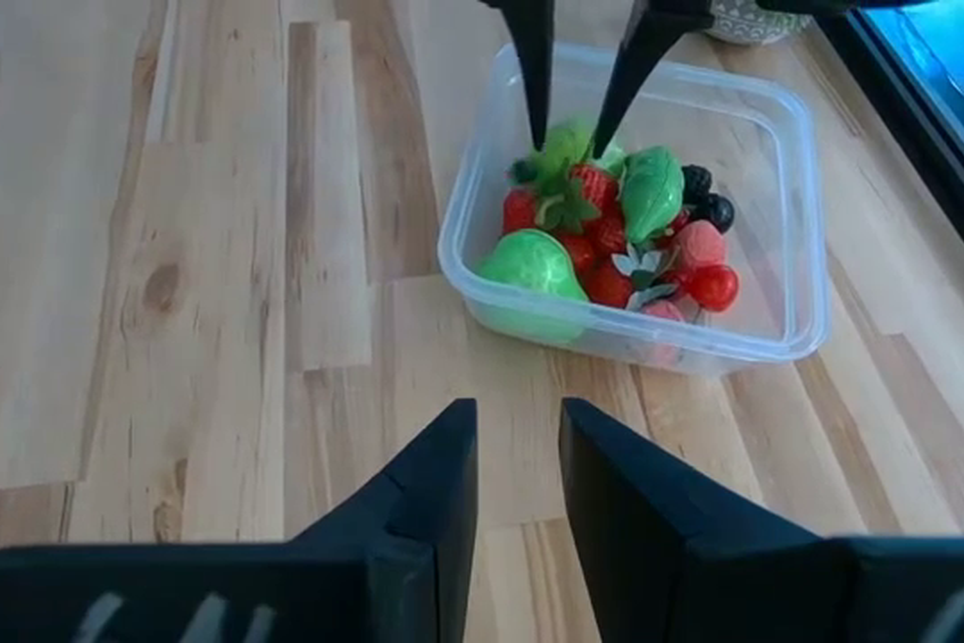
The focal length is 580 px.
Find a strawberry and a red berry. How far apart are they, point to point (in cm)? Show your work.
Strawberry: pixel (581, 250), depth ~ 30.3 cm
Red berry: pixel (713, 286), depth ~ 30.4 cm
Offset in the image plane ~ 7.2 cm
Depth offset = 30.4 - 30.3 = 0.1 cm
Distance = sqrt(offset in the image plane**2 + depth offset**2) = sqrt(7.2**2 + 0.1**2) = 7.2 cm
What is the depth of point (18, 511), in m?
0.246
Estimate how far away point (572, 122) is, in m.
0.337
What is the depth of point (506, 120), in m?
0.336
